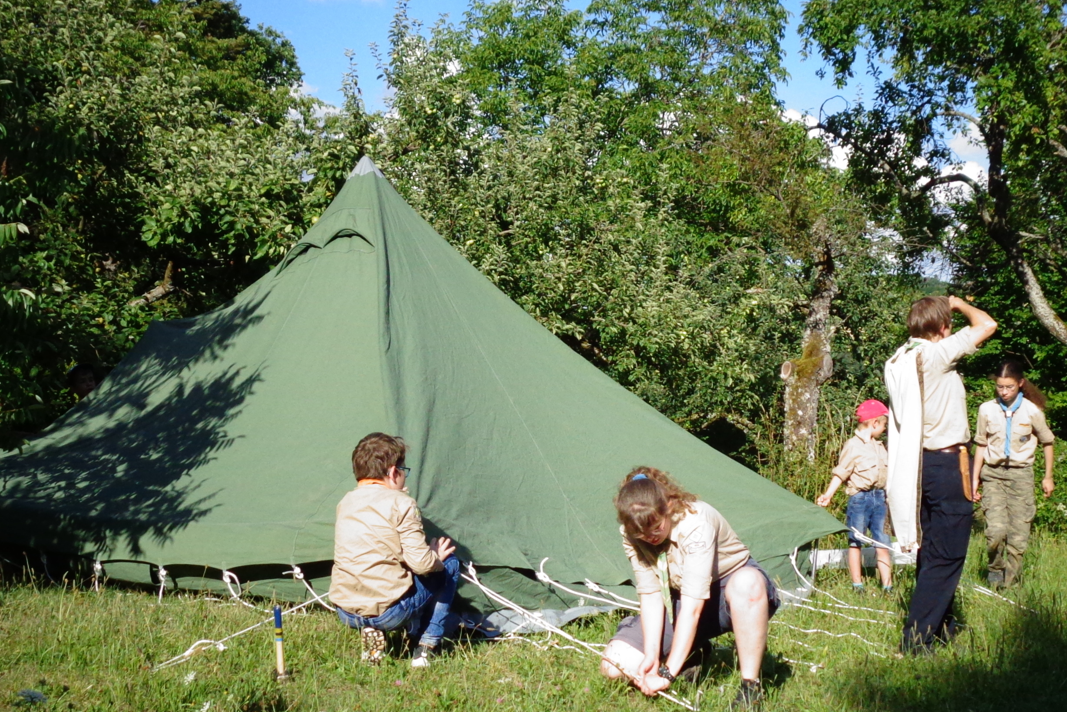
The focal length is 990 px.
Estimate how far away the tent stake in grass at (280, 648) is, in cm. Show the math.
Edge pixels: (277, 605), (282, 681)
Real span ≈ 28.5 cm
Apparent span = √((282 - 277)² + (681 - 605)²) = 76 px
Distance = focal length × real span / apparent span = 990 × 28.5 / 76 = 371.2 cm
